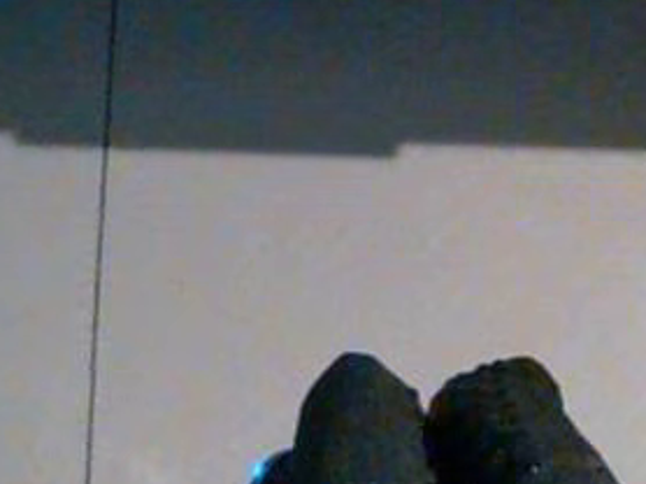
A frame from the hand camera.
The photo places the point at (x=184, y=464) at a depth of 0.64 metres.
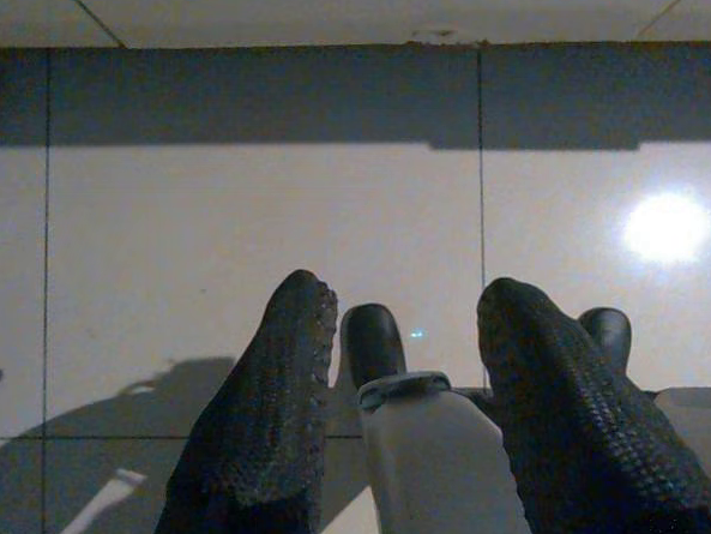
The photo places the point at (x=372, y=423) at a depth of 0.28 metres.
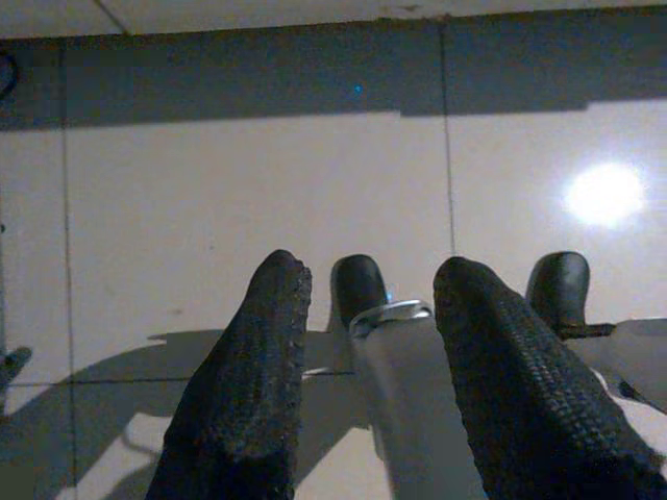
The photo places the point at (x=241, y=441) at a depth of 0.06 metres.
